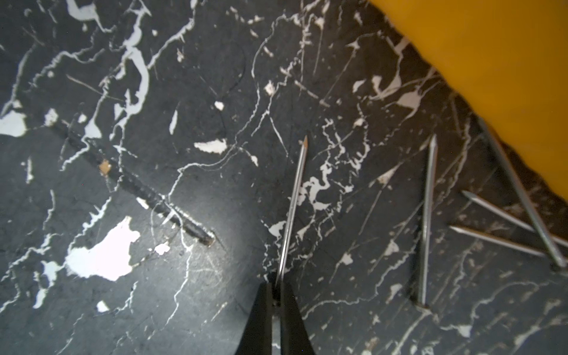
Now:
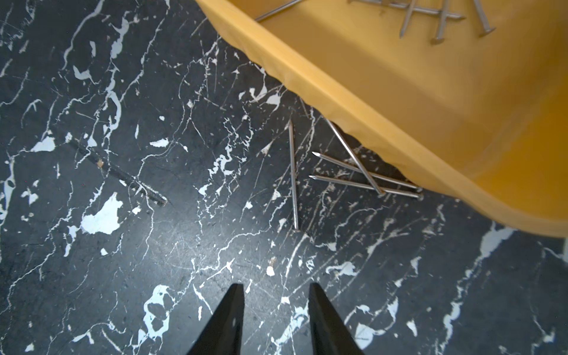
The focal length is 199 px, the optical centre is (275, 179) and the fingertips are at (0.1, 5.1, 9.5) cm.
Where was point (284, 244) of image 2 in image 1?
[393, 321]
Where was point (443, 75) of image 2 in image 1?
out of view
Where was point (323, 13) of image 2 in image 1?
out of view
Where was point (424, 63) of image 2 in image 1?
out of view
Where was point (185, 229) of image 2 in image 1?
[241, 285]
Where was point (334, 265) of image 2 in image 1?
out of view
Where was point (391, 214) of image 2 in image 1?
[559, 293]
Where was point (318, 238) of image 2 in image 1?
[446, 317]
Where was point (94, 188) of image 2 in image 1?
[92, 206]
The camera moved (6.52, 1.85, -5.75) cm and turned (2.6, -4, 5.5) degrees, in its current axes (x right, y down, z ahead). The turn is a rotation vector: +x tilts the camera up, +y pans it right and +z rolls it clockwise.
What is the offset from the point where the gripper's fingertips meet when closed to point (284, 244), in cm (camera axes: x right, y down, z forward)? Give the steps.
In image 1: (393, 321)
Lens distortion: small
Corrected for the turn = (393, 321) rotated by (-2.6, 4, -5.5) degrees = (432, 329)
Shift in x = 432 - 284 = 148 px
Pixels from centre = 432 - 275 = 157 px
Depth = (focal length * move right - pixels from centre * move ahead) / shift = (199 * 6.52 - 157 * (-5.75)) / 148 = (1297.48 - (-902.75)) / 148 = 2200.23 / 148 = 14.9 cm
Right of the camera: about 0.6 cm
Down from the camera: about 4.5 cm
Offset = (right, down, depth) - fingertips = (0.6, 4.5, 14.9) - (0.1, 5.1, 9.5) = (0.5, -0.6, 5.4) cm
Between the fingers? no
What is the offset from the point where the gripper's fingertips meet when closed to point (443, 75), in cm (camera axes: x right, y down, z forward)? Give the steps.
In image 1: out of view, so can't triangulate
Estimated depth: about 13.0 cm
Right of the camera: about 10.9 cm
Down from the camera: about -6.4 cm
Offset = (right, down, depth) - fingertips = (10.9, -6.4, 13.0) - (0.1, 5.1, 9.5) = (10.8, -11.5, 3.5) cm
Between the fingers? no
